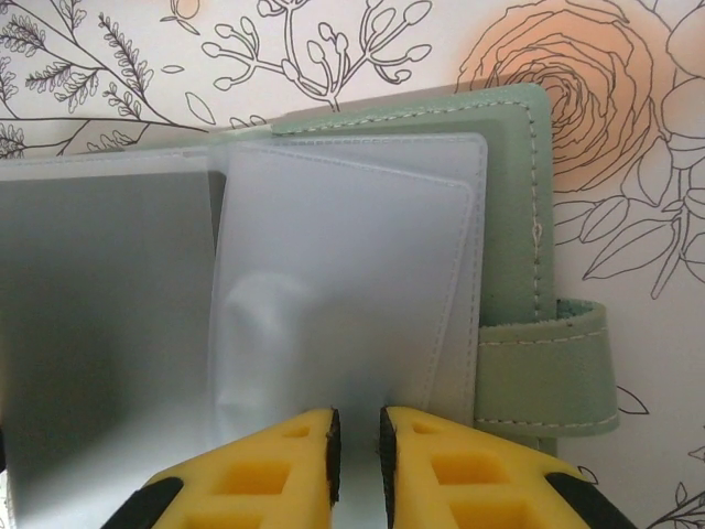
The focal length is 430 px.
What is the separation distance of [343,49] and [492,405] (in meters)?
0.08

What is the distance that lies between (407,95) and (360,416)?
7.0 cm

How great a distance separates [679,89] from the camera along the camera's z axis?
0.256 ft

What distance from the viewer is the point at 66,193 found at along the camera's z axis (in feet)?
0.35

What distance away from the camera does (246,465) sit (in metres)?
0.07

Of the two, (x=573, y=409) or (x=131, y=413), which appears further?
(x=131, y=413)

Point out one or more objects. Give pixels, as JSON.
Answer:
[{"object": "clear sleeve leaf", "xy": [342, 309]}]

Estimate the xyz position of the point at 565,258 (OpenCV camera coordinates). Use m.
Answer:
(0.042, -0.001, 0.086)

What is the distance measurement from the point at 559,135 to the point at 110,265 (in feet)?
0.35

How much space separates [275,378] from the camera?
9.8 cm

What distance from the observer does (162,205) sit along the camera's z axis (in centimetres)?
10.3

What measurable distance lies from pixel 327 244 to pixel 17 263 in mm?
89

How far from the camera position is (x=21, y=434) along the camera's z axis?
0.391ft

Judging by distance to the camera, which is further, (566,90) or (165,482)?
(566,90)

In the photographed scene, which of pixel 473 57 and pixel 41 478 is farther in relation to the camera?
pixel 41 478

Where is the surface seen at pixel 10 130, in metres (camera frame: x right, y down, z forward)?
(-0.103, -0.040, 0.126)

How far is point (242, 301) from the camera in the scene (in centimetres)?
9.9

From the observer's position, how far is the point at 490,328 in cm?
8.4
